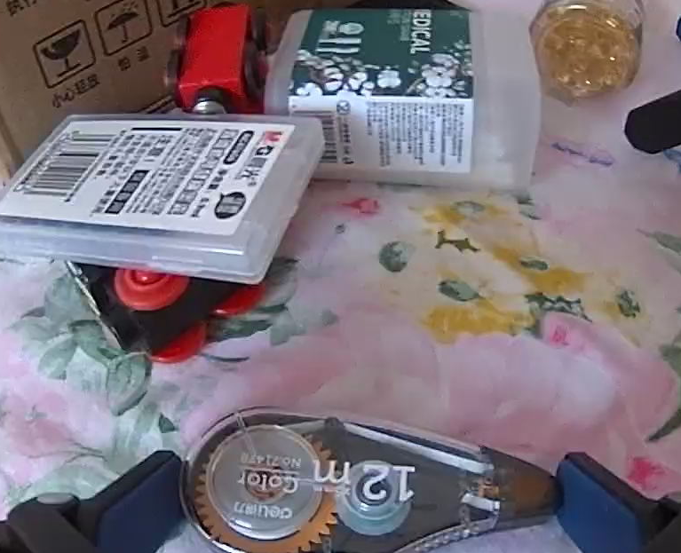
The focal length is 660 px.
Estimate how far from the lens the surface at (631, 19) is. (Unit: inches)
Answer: About 8.9 inches.
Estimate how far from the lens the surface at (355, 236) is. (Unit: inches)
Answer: About 8.0 inches.
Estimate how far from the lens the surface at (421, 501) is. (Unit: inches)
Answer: About 5.3 inches.
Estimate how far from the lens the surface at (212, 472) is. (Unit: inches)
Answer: About 5.5 inches.
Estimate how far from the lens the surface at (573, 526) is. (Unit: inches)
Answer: About 5.0 inches.
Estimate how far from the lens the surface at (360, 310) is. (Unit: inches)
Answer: About 7.3 inches.
